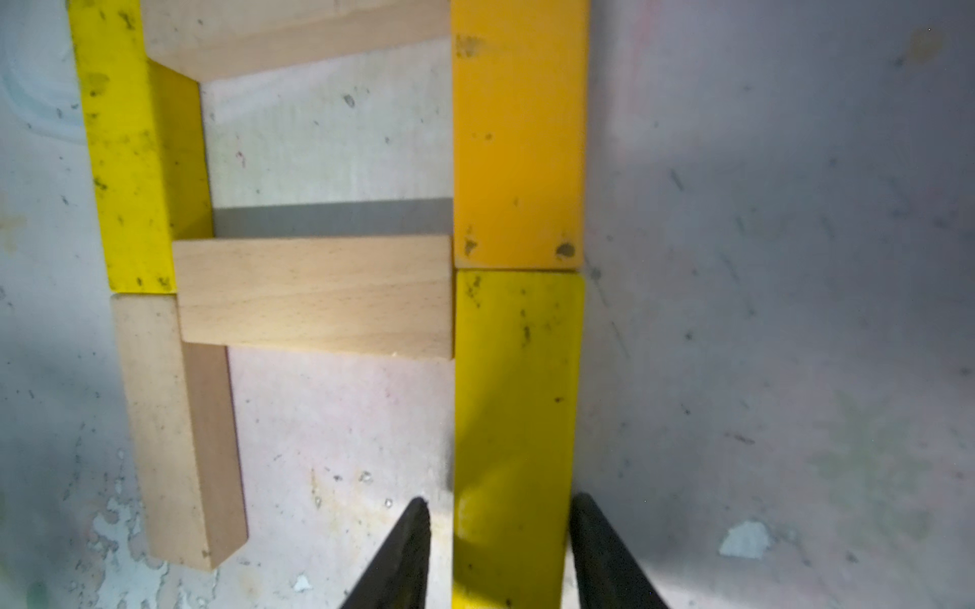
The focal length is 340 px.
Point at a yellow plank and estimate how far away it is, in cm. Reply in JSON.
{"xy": [519, 41], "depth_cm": 7.1}
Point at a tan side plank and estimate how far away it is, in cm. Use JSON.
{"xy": [357, 295], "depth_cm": 9.0}
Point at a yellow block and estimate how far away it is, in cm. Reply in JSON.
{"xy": [519, 311], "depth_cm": 7.6}
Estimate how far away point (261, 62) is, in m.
0.099
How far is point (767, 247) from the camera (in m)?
0.078
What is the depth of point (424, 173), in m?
0.096
